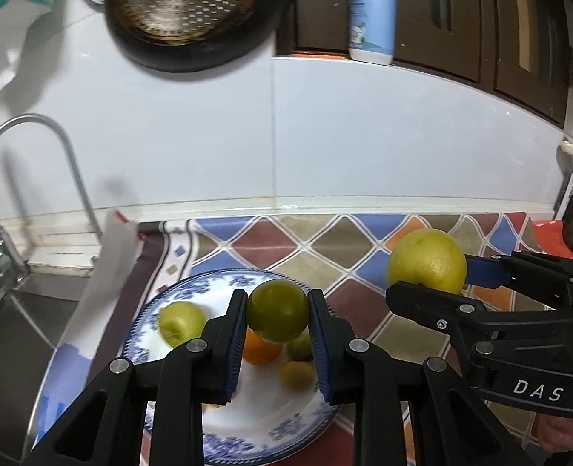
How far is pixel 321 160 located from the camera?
0.33 m

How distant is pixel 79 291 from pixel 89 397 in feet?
1.16

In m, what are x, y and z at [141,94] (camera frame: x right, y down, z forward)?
(-0.179, -0.173, 0.256)

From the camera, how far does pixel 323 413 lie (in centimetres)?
17.1

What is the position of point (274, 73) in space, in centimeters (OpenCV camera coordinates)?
(-1.2, -18.4, 26.2)

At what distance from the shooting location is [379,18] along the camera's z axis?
0.745 ft

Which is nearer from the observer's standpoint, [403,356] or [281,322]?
[281,322]

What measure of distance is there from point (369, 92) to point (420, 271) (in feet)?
0.82

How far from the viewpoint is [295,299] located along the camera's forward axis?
11.2cm

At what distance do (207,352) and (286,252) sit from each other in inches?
10.99

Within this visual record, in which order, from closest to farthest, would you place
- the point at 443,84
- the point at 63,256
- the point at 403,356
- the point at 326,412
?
1. the point at 326,412
2. the point at 403,356
3. the point at 443,84
4. the point at 63,256

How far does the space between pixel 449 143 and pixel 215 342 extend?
1.312 feet

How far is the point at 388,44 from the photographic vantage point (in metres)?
0.25

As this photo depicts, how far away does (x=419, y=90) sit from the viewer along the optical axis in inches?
10.92

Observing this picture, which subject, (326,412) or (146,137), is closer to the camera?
(326,412)

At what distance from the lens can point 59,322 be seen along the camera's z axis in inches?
9.71

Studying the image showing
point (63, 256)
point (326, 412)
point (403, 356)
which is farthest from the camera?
point (63, 256)

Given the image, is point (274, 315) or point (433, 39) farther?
point (433, 39)

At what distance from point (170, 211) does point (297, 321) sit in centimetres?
30.6

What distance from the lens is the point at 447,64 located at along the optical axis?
30.6 centimetres

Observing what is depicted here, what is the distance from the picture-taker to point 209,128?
0.29 metres

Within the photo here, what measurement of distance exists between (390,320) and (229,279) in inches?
7.45

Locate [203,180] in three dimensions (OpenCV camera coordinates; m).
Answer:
(-0.111, -0.071, 0.335)
